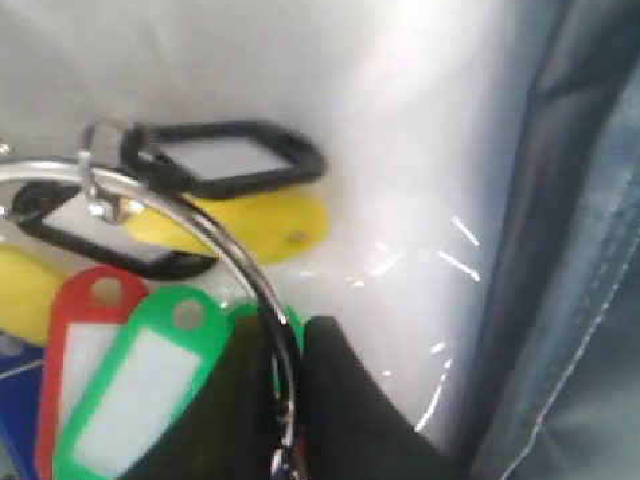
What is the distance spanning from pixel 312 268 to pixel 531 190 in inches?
1.97

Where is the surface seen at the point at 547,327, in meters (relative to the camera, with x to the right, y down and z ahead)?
(0.044, 0.017, 0.135)

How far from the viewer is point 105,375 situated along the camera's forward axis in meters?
0.115

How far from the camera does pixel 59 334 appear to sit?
4.67 inches

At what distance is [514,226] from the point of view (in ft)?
0.460

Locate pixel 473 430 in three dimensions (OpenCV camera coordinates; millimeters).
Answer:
(34, 42, 153)

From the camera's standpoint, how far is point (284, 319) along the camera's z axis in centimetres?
10.7

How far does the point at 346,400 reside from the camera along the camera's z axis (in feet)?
0.292

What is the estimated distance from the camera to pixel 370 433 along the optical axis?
3.20 inches

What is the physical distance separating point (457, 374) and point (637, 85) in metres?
0.074

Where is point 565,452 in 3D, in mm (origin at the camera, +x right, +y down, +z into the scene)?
(48, 41, 139)

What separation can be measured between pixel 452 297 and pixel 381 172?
3.3 centimetres

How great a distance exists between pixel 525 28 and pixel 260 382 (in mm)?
87

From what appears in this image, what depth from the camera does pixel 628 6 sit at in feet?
0.391

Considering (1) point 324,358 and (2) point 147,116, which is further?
(2) point 147,116

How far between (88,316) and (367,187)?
2.53 inches

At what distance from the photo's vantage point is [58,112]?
136 mm

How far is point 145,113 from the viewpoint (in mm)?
137

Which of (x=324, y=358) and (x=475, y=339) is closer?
(x=324, y=358)
